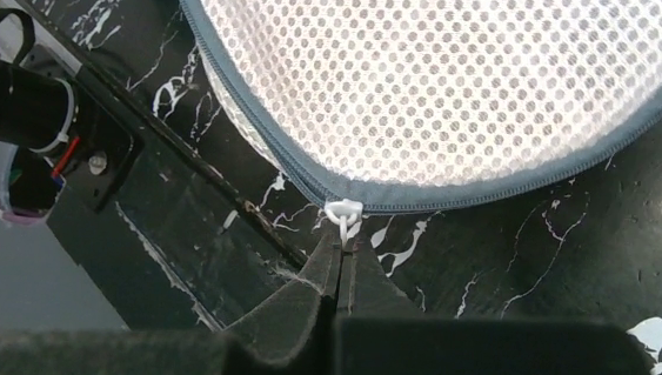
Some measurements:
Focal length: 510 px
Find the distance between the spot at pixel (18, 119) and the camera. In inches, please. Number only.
15.9
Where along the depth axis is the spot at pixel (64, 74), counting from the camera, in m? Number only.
0.468
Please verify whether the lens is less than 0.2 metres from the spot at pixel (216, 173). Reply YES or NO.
NO
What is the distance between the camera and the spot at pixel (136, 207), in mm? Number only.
396
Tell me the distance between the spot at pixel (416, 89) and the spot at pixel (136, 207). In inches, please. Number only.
11.9
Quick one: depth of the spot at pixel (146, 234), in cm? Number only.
38.5
